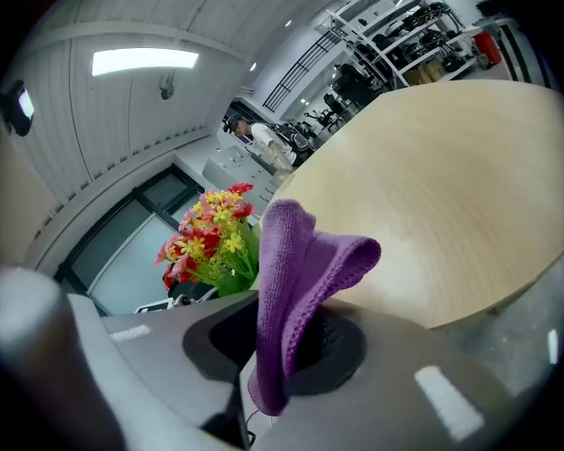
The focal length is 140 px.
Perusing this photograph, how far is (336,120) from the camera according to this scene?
4017 mm

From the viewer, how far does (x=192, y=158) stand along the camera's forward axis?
2325mm

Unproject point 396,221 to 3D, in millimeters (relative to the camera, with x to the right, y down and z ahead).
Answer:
(148, -5, 148)

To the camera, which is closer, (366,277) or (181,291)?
(366,277)

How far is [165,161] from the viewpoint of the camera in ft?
6.69

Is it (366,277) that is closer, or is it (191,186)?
(366,277)

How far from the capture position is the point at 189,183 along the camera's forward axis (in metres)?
2.50

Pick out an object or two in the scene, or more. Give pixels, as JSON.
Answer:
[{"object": "cloth", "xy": [296, 266]}]

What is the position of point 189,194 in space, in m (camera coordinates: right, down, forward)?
(-1.836, -0.626, 2.410)

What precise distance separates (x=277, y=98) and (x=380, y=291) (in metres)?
8.24

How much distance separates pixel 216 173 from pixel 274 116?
6174 millimetres

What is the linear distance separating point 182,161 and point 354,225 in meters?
3.11

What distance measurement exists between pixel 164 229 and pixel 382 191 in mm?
2728

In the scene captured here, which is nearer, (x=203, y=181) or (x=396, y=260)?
(x=396, y=260)

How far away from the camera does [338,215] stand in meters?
0.27

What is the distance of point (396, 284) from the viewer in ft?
0.35

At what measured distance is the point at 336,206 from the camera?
0.29 meters

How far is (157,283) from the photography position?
1.52 metres
